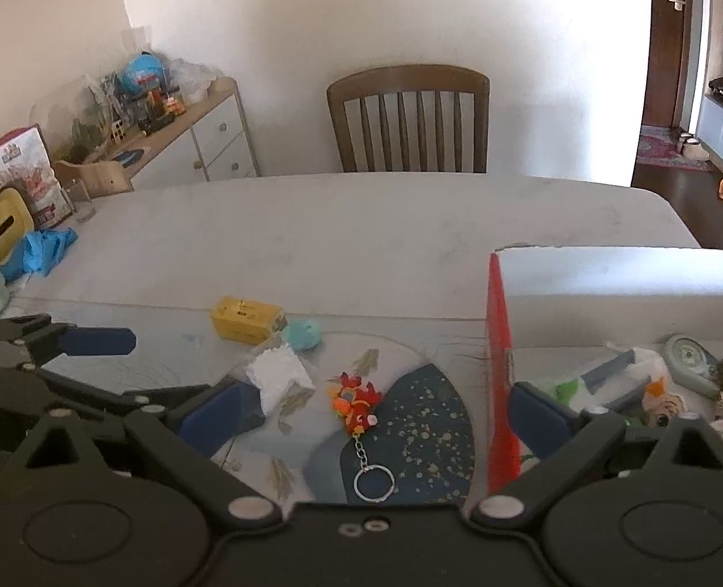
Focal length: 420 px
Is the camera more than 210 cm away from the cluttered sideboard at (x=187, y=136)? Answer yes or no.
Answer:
no
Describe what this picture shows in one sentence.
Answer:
A gripper camera view of a table with a small carton, a keychain toy and an open box of assorted items, with a wooden chair behind it.
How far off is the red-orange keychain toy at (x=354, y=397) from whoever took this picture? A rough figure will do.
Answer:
34 cm
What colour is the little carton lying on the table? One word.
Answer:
Yellow
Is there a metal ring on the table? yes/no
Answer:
Yes, on the keychain.
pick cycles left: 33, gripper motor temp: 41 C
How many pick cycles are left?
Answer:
There are 33 pick cycles left.
